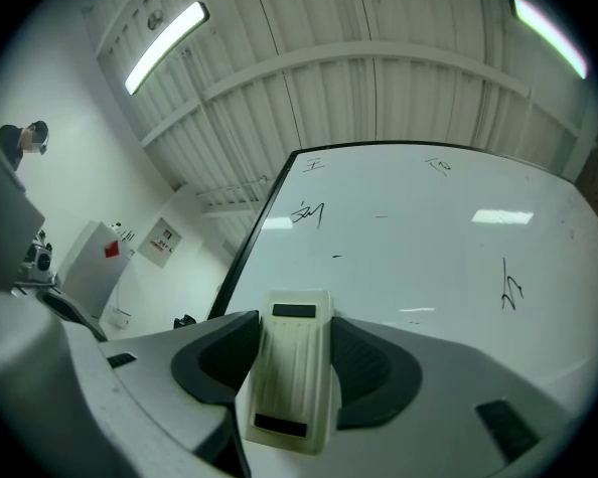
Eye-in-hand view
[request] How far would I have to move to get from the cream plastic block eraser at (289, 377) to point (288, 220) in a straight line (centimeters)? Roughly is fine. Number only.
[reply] 18
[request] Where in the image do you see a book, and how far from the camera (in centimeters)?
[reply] Can't see any book.
